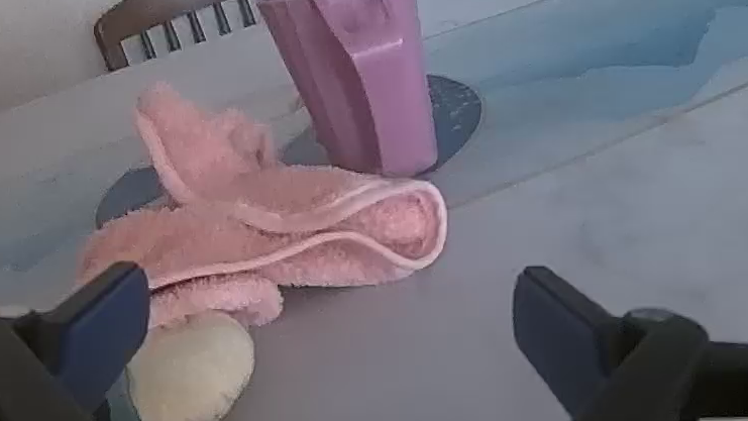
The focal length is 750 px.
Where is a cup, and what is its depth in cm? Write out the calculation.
Position in the image: (356, 70)
Edges: (294, 86), (424, 60)
Size in pixels = √((424 - 294)² + (86 - 60)²) = 133 px
Real size ≈ 6.2 cm
Depth = focal length × real size / size in pixels = 750 × 6.2 / 133 = 35.0 cm
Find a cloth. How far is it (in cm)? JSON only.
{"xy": [271, 221], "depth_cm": 26.0}
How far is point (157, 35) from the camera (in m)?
1.465
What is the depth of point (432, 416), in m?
0.201
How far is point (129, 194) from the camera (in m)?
0.456
